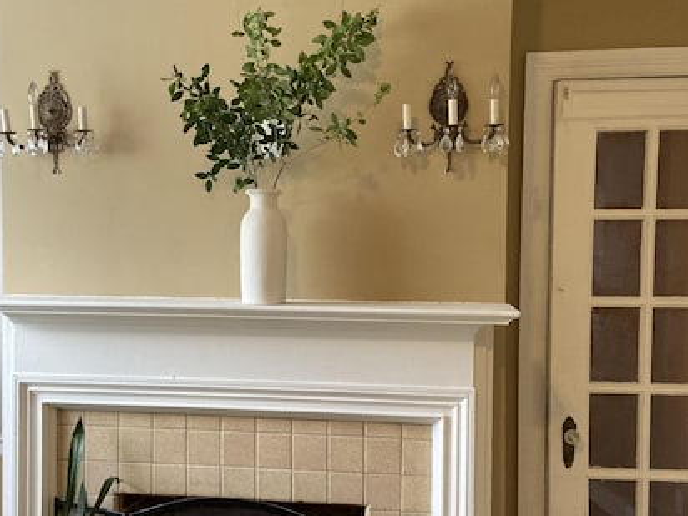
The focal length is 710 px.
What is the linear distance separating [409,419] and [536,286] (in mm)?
709

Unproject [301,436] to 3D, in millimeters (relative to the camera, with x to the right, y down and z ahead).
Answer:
(-123, 512, 1991)

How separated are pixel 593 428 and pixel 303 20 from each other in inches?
62.7

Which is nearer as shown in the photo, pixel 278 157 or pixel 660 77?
pixel 278 157

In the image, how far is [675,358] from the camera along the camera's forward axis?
2375 millimetres

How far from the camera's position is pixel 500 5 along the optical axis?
2.04 metres

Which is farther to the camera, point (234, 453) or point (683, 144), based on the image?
point (683, 144)

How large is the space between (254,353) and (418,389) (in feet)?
1.52

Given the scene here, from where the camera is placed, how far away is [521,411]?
93.6 inches

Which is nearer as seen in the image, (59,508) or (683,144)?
(59,508)

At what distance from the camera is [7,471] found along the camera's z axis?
202 cm

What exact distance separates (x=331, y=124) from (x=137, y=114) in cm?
58

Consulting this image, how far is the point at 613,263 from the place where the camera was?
2381 millimetres

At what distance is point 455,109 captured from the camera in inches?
76.9

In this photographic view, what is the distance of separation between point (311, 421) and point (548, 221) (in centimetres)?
103

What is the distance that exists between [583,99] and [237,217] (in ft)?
3.91

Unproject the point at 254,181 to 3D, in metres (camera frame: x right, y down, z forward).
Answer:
(-0.25, -0.21, 1.96)

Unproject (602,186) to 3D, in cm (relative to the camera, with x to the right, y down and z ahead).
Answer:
(83, -23, 238)

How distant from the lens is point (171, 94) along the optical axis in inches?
79.2

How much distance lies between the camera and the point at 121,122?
6.84 ft

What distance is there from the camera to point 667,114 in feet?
7.78
